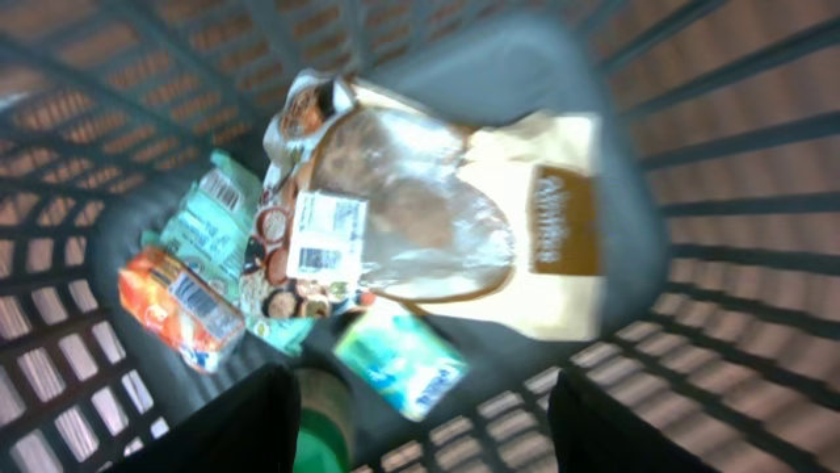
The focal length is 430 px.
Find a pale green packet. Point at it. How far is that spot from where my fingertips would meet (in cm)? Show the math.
Where the fingertips would meet: at (417, 388), depth: about 9.5 cm
Pale green packet: at (391, 350), depth: about 27.9 cm
Ahead = object depth - fingertip depth = 27.9 - 9.5 = 18.4 cm
Right of the fingertips: about -1.9 cm
Down from the fingertips: about 4.0 cm
Straight-line distance = sqrt(ahead^2 + right^2 + down^2) = sqrt(18.4^2 + (-1.9)^2 + 4.0^2) = 18.9 cm
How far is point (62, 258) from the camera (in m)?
0.249
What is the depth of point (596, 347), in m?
0.291
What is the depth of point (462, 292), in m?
0.277
